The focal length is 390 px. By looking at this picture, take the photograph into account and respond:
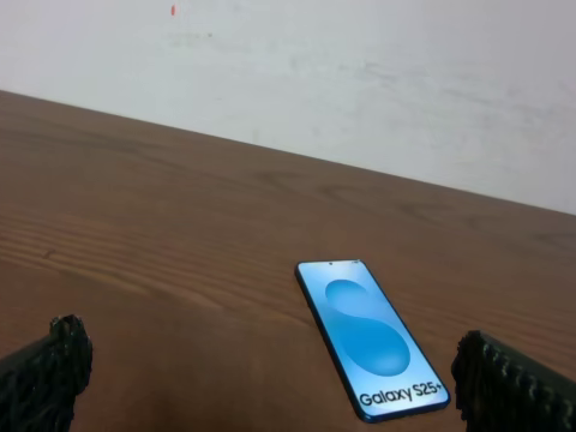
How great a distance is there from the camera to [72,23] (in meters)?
0.534

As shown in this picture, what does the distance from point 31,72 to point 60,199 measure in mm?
315

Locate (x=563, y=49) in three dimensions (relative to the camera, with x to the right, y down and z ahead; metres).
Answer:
(0.360, -0.218, 0.520)

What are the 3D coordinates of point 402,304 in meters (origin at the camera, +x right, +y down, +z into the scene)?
(0.107, 0.083, 0.370)

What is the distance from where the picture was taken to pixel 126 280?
0.320m

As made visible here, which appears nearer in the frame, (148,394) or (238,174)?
(148,394)

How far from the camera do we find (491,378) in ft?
0.276

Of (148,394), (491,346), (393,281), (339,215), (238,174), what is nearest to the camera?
(491,346)

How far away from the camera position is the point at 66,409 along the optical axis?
0.089 meters

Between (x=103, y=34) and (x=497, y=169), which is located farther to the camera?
(x=497, y=169)

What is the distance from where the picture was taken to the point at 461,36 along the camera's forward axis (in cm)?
51.8

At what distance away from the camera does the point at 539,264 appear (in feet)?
1.613

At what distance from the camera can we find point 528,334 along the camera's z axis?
37.5 cm

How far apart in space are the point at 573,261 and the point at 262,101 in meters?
0.472

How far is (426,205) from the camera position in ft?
1.836

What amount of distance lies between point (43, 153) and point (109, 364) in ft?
1.056

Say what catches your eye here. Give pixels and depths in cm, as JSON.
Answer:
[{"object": "white wall", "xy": [367, 83], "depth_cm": 55.6}]

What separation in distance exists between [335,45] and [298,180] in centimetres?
19.1
